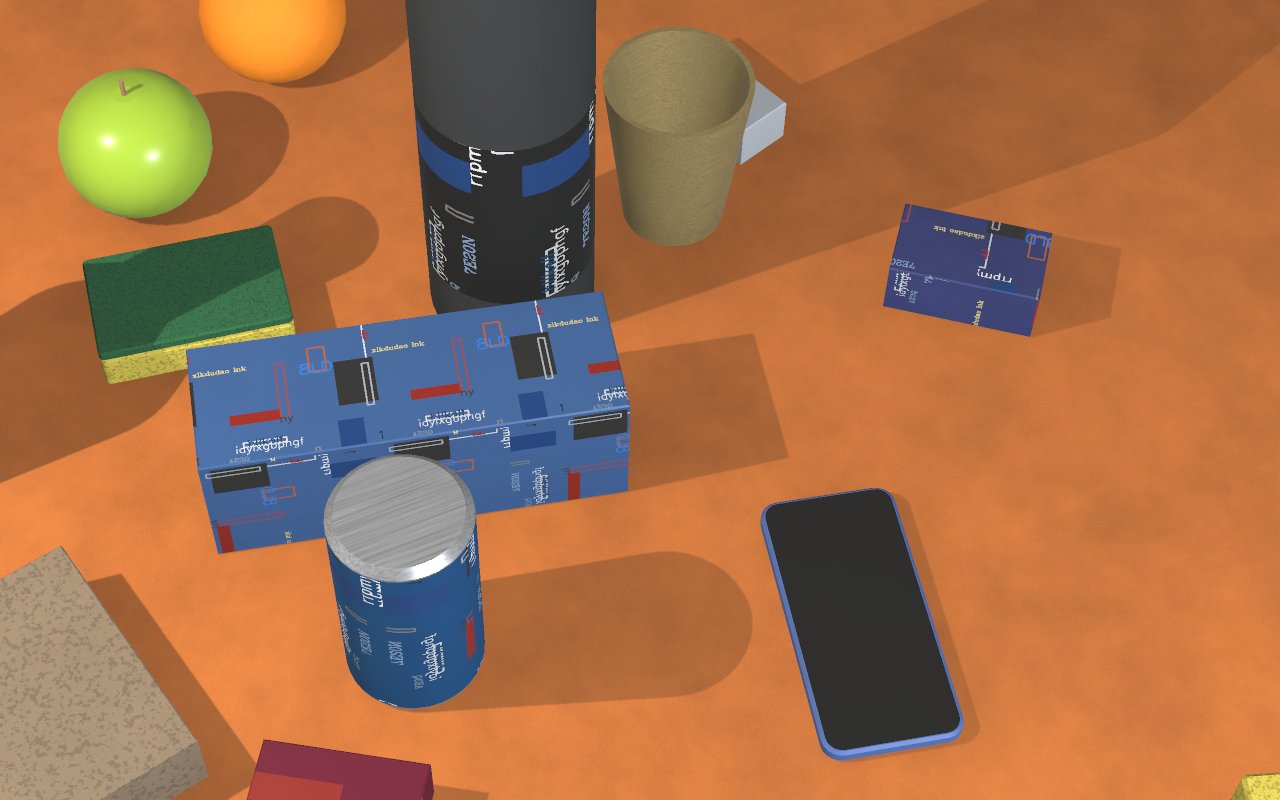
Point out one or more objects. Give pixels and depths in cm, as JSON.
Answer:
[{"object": "box", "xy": [967, 270], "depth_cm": 116.9}]

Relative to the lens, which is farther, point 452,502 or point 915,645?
point 915,645

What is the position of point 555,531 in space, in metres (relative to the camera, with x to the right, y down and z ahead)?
(-0.042, 0.065, 1.107)

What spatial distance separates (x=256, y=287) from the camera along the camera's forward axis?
3.802 feet

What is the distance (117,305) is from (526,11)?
0.302 metres

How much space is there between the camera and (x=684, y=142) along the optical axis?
1134 mm

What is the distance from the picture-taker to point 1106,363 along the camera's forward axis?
3.858 feet

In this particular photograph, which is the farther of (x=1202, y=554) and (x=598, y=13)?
(x=598, y=13)

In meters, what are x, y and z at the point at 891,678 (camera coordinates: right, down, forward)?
(0.119, 0.132, 1.053)

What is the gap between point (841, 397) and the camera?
1.159 m

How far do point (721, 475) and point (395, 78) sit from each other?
33.0cm

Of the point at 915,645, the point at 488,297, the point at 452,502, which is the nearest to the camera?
the point at 452,502

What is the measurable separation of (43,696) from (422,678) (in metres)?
0.170

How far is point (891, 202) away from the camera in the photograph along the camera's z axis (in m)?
1.239

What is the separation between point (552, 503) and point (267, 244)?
21.2 centimetres

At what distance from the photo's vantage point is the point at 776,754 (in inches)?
40.82

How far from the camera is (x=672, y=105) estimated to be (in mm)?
1212

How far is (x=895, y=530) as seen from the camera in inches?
43.37
